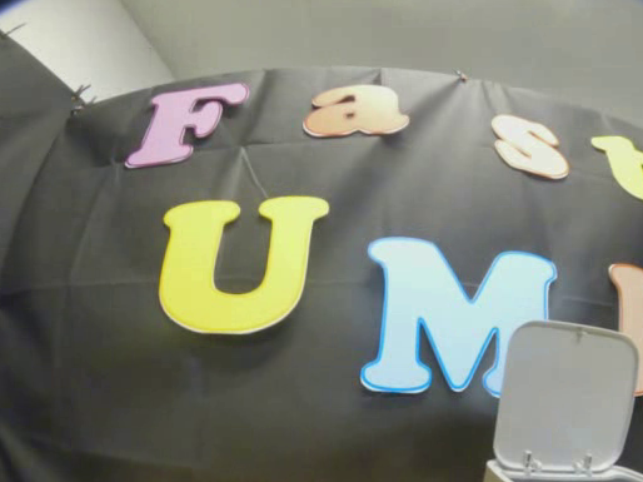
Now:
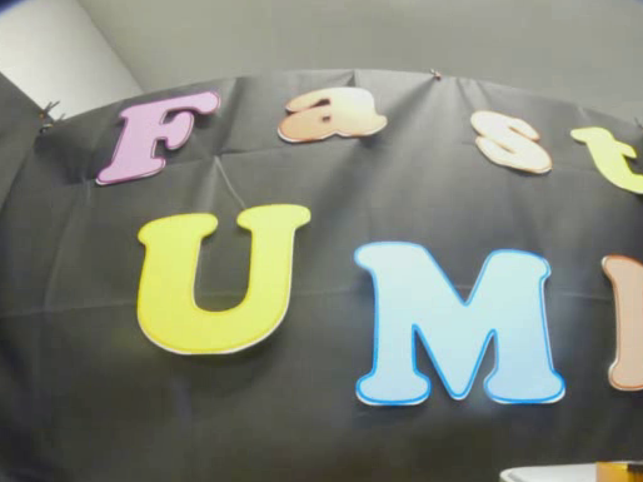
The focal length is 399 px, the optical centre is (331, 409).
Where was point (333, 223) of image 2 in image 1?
[350, 217]
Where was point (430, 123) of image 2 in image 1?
[452, 124]
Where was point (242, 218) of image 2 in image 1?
[263, 207]
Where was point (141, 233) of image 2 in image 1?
[167, 216]
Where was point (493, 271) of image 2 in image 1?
[500, 271]
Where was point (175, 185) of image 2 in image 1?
[201, 172]
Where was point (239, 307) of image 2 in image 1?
[256, 291]
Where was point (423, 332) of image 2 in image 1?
[428, 325]
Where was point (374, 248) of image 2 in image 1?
[387, 243]
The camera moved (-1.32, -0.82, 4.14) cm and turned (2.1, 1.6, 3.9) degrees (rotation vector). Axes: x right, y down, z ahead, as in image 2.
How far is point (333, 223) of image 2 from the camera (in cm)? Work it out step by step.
In image 1: (350, 217)
Lens distortion: too large to triangulate
Depth ≈ 69.7 cm
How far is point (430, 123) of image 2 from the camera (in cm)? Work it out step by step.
In image 1: (452, 124)
Lens distortion: too large to triangulate
Depth ≈ 66.8 cm
